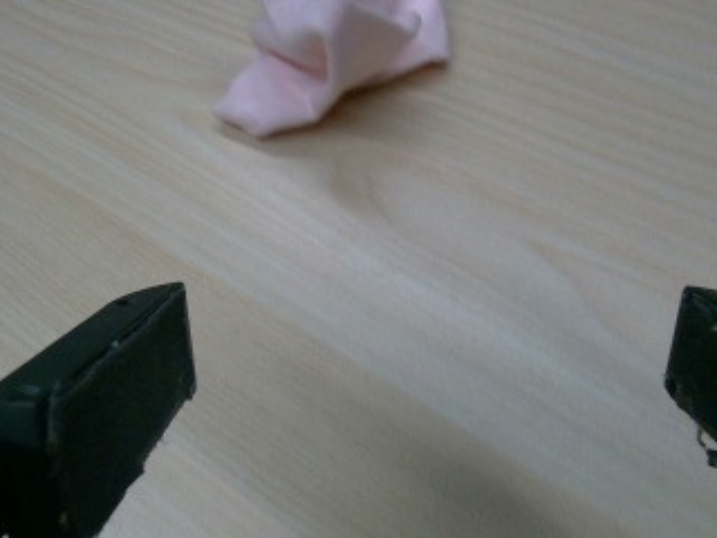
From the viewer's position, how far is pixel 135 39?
0.809 ft

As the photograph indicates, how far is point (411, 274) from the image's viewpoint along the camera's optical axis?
0.171 m

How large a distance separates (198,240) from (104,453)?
5.04 inches

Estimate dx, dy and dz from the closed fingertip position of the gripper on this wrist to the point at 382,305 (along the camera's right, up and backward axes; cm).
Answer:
(-0.7, -0.6, -5.5)

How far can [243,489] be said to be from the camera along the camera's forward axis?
0.143 meters

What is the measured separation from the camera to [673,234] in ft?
0.554

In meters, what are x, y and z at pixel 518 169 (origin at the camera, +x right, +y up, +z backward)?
(0.063, 0.039, -0.188)

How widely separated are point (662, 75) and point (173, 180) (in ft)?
0.701

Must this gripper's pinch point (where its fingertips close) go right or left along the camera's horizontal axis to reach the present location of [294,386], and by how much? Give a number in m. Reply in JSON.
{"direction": "left", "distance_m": 0.035}

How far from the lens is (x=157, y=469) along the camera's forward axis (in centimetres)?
14.8

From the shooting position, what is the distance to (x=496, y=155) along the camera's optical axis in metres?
0.193

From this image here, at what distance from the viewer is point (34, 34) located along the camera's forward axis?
10.04 inches

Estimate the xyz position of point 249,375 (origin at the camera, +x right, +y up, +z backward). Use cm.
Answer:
(-3.5, -3.4, -15.9)

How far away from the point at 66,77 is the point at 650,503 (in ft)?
0.952

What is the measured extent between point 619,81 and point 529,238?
94 mm

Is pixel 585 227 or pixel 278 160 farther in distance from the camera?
pixel 278 160

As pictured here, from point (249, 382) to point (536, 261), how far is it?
10.6 centimetres

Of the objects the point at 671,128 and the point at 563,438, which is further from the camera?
the point at 671,128

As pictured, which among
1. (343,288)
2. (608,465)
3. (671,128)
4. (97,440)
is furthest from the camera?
(671,128)

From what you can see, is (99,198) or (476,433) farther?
(99,198)

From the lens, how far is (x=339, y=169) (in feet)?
0.644

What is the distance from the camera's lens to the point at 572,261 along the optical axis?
6.60 inches

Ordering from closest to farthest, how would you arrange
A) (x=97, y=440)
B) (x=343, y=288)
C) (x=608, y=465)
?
1. (x=97, y=440)
2. (x=608, y=465)
3. (x=343, y=288)

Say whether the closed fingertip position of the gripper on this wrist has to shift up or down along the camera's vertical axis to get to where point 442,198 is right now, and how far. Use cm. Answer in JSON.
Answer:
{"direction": "up", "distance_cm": 3.3}

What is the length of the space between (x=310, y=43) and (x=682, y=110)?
6.11 inches

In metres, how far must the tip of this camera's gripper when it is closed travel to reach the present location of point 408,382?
0.051

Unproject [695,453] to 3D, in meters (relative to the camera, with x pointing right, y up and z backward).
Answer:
(0.098, -0.054, -0.135)
